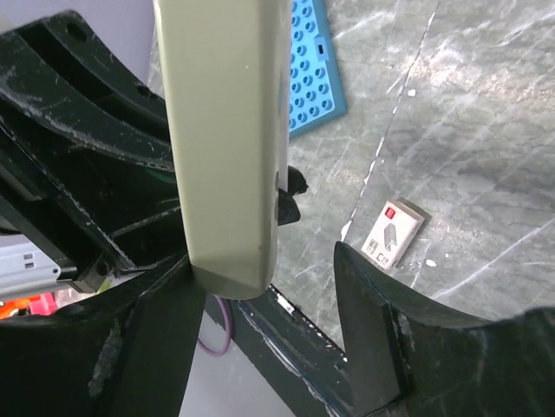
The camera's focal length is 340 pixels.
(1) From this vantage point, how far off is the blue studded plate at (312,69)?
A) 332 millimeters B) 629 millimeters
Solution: A
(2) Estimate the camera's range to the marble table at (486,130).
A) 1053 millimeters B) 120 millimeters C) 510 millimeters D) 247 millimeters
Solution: D
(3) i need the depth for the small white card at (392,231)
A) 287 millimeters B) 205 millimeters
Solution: A
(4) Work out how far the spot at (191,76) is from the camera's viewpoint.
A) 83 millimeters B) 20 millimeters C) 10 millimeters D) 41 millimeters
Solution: A
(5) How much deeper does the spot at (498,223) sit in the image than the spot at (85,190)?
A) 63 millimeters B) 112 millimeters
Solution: B
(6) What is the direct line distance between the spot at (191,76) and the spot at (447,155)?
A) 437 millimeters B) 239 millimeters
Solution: B
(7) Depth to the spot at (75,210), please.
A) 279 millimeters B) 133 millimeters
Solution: B
